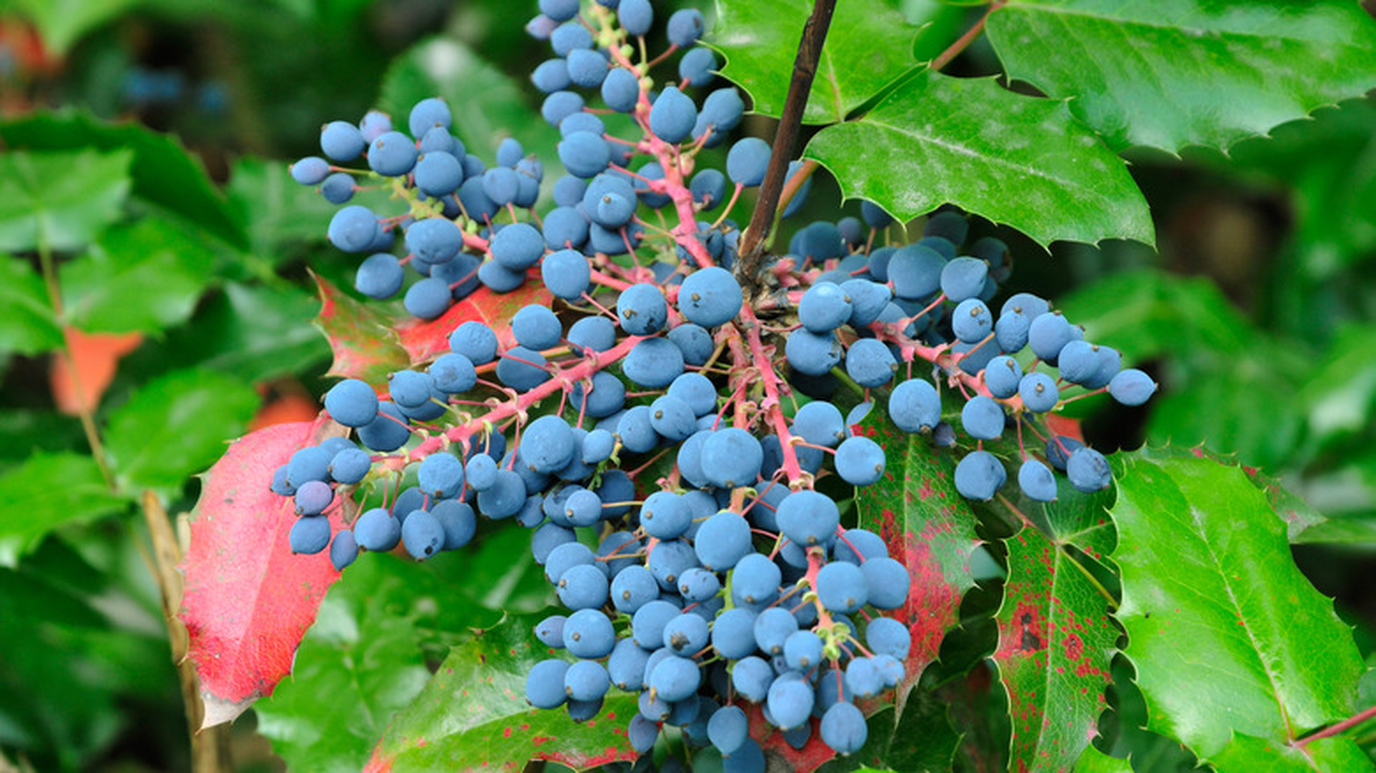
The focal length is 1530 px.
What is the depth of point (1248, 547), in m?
0.270
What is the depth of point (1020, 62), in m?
0.291
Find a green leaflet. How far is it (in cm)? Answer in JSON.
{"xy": [985, 161], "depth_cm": 26.4}
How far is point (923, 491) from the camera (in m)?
0.257
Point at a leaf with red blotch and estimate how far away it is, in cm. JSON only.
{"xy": [249, 574], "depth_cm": 25.3}
